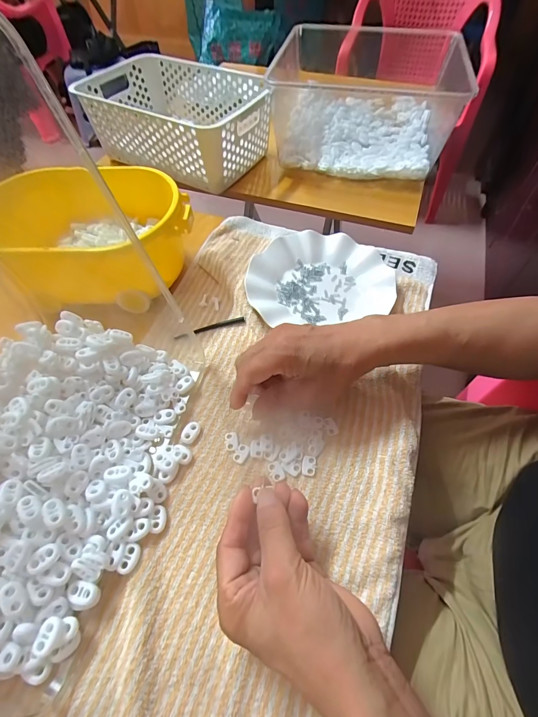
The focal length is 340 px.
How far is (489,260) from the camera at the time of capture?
1173 mm

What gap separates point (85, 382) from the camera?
0.328 m

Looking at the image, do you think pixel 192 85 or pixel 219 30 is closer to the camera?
pixel 192 85

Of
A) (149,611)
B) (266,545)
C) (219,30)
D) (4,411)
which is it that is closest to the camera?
(266,545)

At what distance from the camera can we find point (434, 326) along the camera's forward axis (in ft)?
1.014

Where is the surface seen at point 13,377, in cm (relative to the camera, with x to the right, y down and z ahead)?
(-22.7, 1.7, 30.4)

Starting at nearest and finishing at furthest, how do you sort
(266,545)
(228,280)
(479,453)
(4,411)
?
1. (266,545)
2. (4,411)
3. (479,453)
4. (228,280)

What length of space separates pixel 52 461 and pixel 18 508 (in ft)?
0.124

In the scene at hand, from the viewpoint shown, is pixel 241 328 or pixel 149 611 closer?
pixel 149 611

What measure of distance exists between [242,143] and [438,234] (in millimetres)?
1047

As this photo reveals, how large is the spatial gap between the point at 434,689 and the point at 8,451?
378 mm

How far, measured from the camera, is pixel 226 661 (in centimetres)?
24.7

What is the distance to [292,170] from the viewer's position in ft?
1.986

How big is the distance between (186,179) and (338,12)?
5.425 feet

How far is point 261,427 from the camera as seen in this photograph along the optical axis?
1.133 feet

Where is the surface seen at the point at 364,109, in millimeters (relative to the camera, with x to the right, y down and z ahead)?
(200, -522, 716)

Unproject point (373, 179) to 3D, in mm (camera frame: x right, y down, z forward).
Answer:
(182, -313, 598)

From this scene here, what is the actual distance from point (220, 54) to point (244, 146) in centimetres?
90.9

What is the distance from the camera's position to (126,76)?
2.083ft

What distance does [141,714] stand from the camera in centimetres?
23.0

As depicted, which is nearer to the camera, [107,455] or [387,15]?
[107,455]

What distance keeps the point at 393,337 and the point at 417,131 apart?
1.922 feet

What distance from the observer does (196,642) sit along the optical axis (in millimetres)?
254
